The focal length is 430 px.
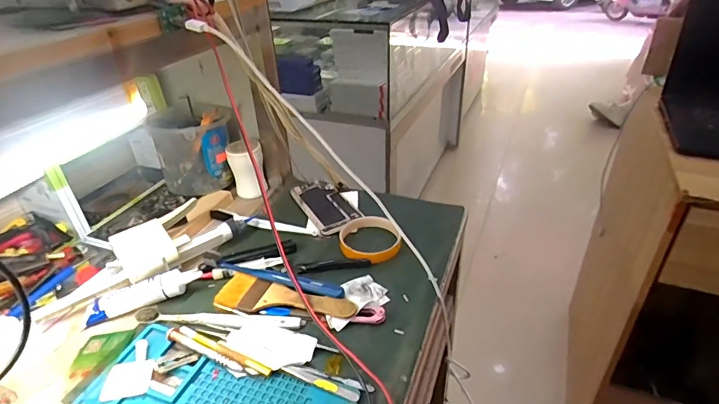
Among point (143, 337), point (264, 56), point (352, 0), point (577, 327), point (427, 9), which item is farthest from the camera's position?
point (352, 0)

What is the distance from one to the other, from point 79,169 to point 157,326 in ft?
1.407

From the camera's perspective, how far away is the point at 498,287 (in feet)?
6.018

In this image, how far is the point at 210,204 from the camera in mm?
663

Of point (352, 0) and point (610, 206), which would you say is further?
point (352, 0)

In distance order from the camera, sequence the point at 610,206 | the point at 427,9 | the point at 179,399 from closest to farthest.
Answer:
1. the point at 179,399
2. the point at 610,206
3. the point at 427,9

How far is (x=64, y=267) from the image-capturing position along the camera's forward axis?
1.820ft

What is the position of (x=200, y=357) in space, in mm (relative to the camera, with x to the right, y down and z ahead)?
(-159, 156, 431)

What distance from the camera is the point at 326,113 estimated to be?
52.26 inches

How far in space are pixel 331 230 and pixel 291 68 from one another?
855 mm

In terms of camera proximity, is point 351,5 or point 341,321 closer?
point 341,321

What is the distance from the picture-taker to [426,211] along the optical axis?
642mm

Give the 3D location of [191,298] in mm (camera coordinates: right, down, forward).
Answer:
(-200, 115, 511)

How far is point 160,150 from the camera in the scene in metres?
0.655

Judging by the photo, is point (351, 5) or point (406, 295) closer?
point (406, 295)

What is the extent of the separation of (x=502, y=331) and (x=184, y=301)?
1.674 m

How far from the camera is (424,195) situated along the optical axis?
91.71 inches

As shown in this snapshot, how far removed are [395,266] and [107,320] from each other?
33.8 cm

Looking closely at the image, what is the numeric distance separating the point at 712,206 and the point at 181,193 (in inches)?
30.29

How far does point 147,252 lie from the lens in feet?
1.703

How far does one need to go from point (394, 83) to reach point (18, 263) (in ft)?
3.260

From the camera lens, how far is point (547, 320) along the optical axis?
1761 millimetres

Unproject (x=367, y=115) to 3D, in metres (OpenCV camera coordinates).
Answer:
(0.023, -0.260, 1.285)
